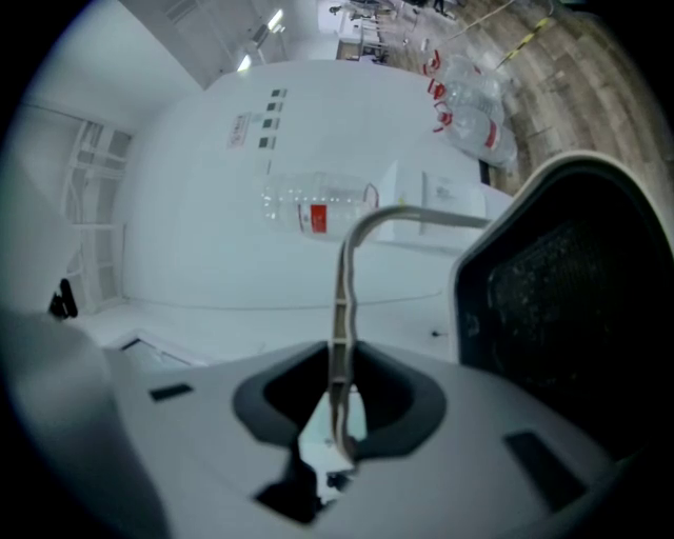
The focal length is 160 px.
Operator: Based on this photo, what's the distance between the spot at (429, 259) and the spot at (224, 163)? (Unit: centimeters) Number only.
Robot: 127.1
Operator: Tell which is farther away: the spot at (390, 339) or the spot at (339, 359).
Robot: spot at (390, 339)
Operator: The spot at (224, 163) — depth? (Unit: centimeters) Number only.
Robot: 69.8
